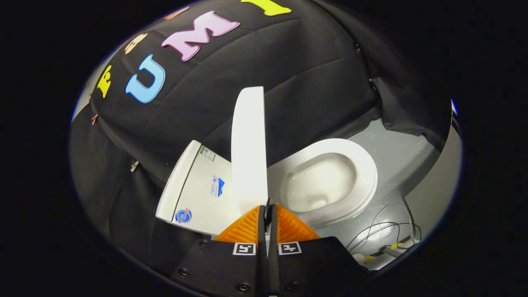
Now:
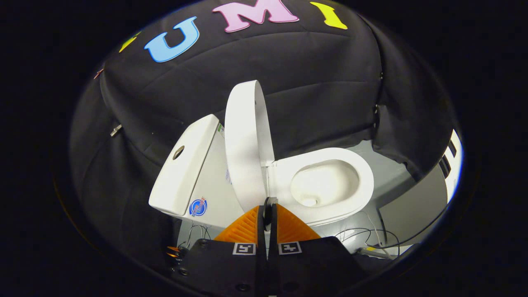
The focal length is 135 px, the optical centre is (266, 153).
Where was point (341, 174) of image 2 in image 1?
[342, 168]
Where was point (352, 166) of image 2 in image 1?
[347, 157]
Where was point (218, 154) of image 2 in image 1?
[205, 172]
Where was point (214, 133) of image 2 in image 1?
[196, 154]
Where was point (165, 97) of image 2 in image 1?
[165, 131]
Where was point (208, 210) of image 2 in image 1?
[193, 218]
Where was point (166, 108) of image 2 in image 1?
[169, 139]
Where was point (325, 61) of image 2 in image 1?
[287, 52]
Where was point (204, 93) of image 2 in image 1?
[194, 120]
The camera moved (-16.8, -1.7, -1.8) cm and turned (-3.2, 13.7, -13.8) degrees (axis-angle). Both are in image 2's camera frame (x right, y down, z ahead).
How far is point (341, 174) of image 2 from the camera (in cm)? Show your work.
Match in image 1: (342, 168)
Lens distortion: too large to triangulate
Estimated depth ≈ 49.6 cm
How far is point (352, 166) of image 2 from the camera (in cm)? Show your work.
Match in image 1: (347, 157)
Lens distortion: too large to triangulate
Estimated depth ≈ 44.7 cm
